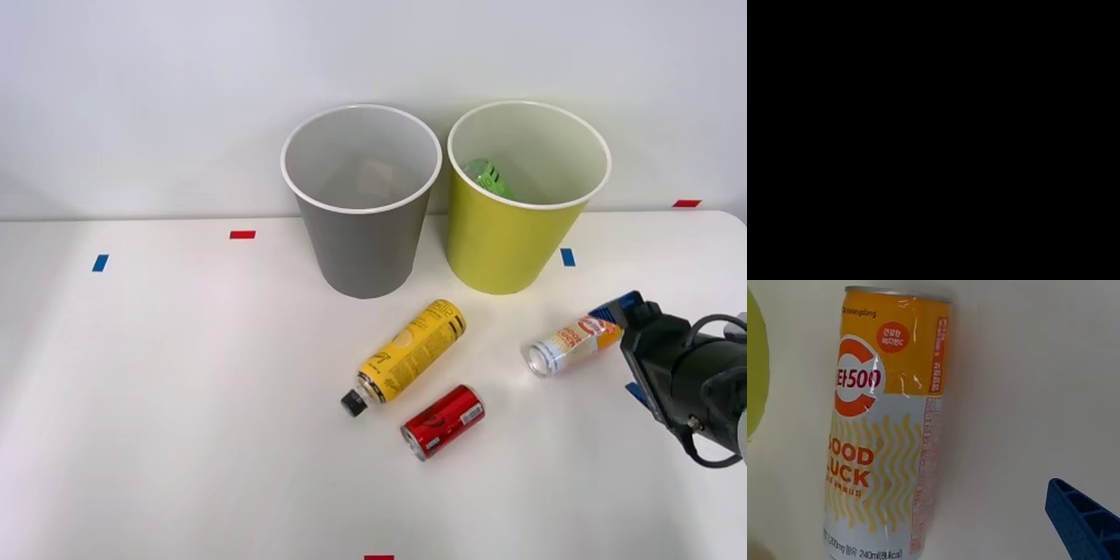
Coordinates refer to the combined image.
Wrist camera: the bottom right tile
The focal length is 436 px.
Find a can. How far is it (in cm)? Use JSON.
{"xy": [887, 425], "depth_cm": 19.0}
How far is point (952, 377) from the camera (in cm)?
22.3
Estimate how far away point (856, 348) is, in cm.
19.0
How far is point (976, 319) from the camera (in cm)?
21.4
